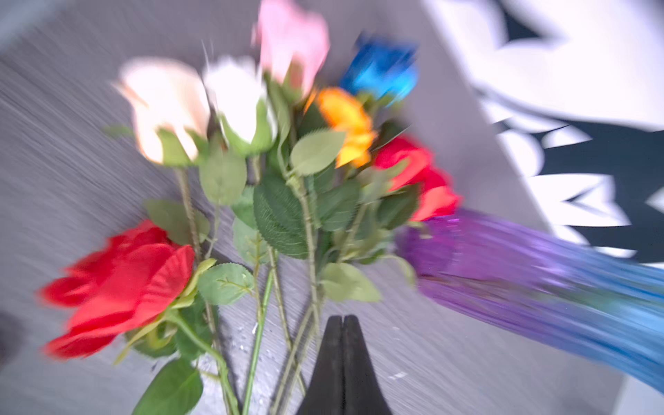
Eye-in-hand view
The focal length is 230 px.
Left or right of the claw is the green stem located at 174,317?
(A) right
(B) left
(B) left
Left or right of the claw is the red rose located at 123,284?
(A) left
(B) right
(A) left
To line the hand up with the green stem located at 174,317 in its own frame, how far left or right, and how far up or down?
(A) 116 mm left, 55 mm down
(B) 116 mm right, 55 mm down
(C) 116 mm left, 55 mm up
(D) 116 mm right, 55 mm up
(A) 116 mm left, 55 mm down
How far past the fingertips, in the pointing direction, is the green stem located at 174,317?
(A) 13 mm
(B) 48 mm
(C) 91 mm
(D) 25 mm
(B) 48 mm
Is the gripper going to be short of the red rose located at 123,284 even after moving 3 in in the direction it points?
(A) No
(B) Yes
(A) No
